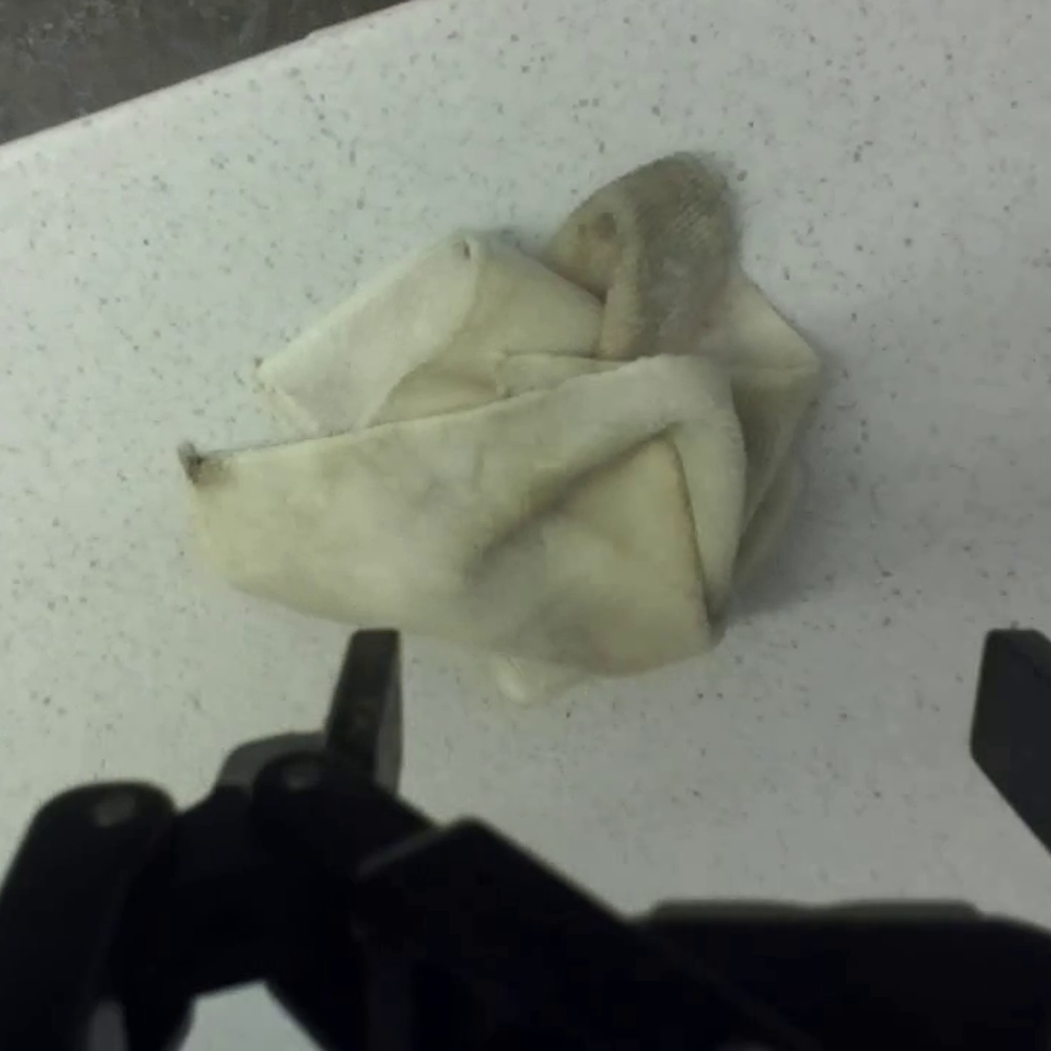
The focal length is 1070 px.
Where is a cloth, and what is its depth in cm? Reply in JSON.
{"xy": [521, 505], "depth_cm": 33.1}
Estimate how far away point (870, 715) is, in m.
0.361
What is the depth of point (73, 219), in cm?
30.3
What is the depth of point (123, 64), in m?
1.124
